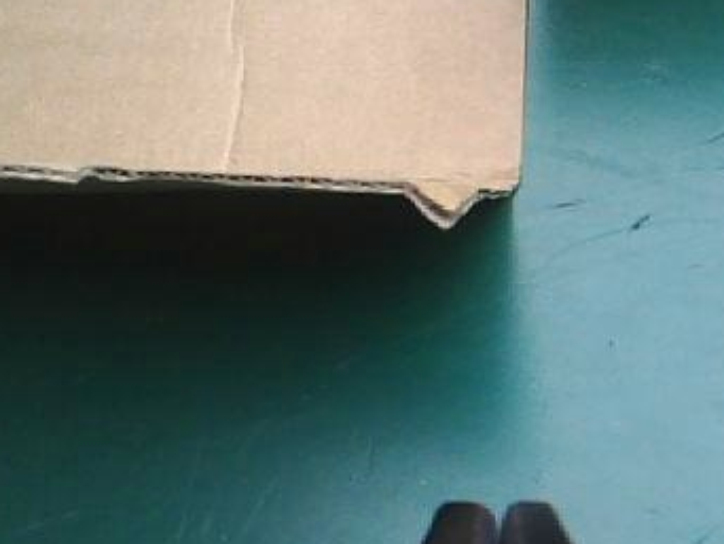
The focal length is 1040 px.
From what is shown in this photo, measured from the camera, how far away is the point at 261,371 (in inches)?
9.72

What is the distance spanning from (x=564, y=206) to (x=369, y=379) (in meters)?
0.063

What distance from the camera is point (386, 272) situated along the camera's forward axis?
0.252 metres

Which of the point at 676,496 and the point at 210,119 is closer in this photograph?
the point at 676,496

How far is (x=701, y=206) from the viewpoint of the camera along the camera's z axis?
0.244 meters

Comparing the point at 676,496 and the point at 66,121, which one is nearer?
the point at 676,496

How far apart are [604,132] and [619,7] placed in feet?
0.130

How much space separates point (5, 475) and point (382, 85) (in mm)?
129

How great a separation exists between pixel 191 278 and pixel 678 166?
12.2 centimetres

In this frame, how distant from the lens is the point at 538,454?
0.225 meters

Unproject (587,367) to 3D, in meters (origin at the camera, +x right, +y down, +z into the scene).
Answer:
(0.051, 0.022, 0.232)

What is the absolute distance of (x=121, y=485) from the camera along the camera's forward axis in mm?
241

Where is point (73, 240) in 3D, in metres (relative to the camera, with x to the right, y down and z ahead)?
(-0.071, -0.008, 0.272)

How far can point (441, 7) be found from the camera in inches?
11.03

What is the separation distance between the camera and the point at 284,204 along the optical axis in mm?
266

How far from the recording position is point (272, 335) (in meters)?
0.250

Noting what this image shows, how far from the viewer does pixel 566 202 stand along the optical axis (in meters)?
0.251

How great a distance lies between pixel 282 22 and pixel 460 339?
0.104 meters

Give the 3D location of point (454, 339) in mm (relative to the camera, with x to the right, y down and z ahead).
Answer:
(21, 16, 241)

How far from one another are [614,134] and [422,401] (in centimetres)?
8.4
